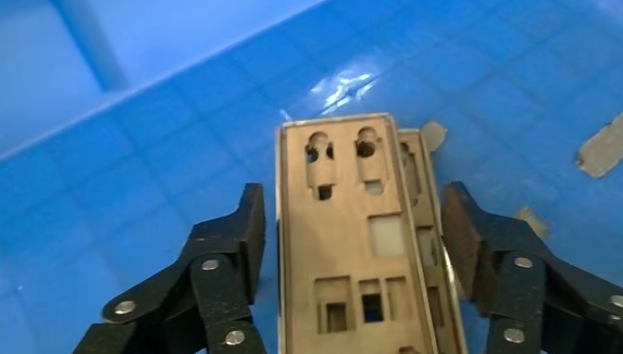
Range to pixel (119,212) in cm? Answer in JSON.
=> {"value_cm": 19.3}
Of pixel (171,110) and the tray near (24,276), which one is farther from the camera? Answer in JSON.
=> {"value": "pixel (171,110)"}
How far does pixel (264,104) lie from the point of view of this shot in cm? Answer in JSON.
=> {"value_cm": 22.3}
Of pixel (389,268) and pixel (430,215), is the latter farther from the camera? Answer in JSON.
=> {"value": true}
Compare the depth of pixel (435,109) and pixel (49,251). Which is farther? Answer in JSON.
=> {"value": "pixel (435,109)"}
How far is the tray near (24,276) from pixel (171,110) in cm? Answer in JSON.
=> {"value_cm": 9.2}
